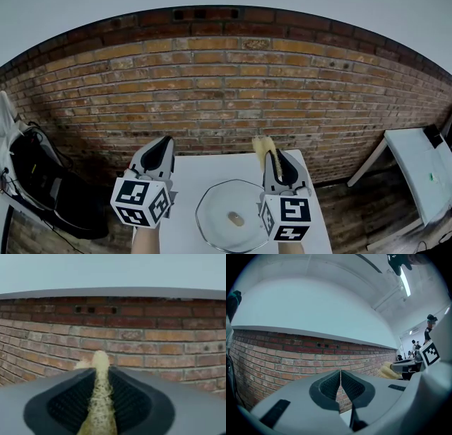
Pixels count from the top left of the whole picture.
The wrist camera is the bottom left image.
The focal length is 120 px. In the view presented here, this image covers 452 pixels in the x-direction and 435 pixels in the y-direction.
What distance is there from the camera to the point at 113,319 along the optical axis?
1.792 ft

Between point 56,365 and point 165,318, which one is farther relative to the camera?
point 56,365

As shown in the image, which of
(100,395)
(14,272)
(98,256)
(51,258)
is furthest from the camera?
(14,272)

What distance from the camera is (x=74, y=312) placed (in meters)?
0.57

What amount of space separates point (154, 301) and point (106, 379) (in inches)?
20.16

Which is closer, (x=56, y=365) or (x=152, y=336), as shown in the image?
(x=152, y=336)

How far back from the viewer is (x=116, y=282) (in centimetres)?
40.7

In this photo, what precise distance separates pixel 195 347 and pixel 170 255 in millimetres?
431

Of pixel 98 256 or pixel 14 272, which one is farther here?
pixel 14 272

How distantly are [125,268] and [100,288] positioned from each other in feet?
0.45

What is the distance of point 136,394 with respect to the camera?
0.08 metres

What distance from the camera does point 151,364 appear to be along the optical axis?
1.698 feet

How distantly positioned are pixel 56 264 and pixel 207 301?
809mm

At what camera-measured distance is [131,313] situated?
535 mm

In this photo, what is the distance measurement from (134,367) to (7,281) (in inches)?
36.21

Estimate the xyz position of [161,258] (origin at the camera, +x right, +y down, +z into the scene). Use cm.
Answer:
(21.7, -34.6, 38.4)

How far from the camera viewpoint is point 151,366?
1.696 feet

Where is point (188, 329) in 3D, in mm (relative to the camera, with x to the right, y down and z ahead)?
(357, -52, 500)

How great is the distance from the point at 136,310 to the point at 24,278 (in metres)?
0.66

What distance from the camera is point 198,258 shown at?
0.36 meters

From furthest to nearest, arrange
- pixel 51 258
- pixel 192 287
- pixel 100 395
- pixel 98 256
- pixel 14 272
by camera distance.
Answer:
pixel 14 272, pixel 51 258, pixel 98 256, pixel 192 287, pixel 100 395

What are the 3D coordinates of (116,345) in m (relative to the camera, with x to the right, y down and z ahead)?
(0.018, 0.006, 0.540)

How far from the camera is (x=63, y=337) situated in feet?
1.89
